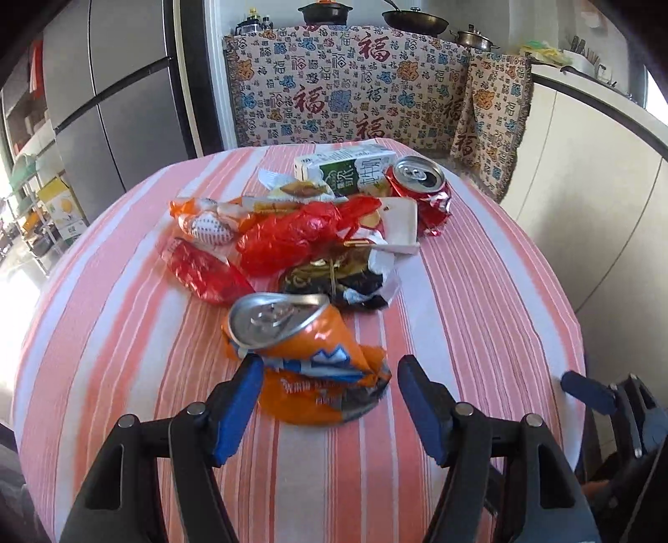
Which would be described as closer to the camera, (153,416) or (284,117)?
(153,416)

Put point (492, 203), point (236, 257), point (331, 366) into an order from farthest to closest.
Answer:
point (492, 203), point (236, 257), point (331, 366)

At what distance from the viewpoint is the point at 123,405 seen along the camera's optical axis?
0.403ft

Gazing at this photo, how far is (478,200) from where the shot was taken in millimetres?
276

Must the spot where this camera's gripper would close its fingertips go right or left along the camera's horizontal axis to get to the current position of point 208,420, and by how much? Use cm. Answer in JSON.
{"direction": "left", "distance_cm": 3.8}

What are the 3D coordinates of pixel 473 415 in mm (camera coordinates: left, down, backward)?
(-47, 41, -67)

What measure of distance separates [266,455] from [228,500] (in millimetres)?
36

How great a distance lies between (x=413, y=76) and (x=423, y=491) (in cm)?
112.4

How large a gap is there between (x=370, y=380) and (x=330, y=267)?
0.249 feet

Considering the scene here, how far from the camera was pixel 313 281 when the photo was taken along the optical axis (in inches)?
6.27

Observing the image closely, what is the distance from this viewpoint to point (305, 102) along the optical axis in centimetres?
77.8

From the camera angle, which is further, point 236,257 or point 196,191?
point 196,191

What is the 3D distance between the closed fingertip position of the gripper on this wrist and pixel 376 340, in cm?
4.1

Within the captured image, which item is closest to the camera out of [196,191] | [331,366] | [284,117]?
[331,366]

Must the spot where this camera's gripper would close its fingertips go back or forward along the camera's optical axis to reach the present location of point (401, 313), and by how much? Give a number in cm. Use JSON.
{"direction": "forward", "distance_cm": 4.2}

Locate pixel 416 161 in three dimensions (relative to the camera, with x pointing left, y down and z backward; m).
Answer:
(-0.087, -0.128, -0.226)

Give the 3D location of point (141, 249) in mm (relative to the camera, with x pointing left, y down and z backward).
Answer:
(210, -43, -229)

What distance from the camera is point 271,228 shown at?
0.17 meters

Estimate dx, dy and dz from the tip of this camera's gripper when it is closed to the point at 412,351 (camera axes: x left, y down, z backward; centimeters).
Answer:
(-5.2, 0.4, -2.0)

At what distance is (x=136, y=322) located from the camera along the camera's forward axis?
0.553ft

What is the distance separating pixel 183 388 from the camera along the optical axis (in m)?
0.14

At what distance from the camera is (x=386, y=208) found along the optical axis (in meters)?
0.22

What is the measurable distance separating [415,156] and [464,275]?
131 millimetres

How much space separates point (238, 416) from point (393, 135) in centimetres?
110.2

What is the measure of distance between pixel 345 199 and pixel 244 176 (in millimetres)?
200

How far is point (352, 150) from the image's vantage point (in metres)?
0.27

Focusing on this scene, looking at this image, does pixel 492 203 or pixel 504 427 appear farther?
pixel 492 203
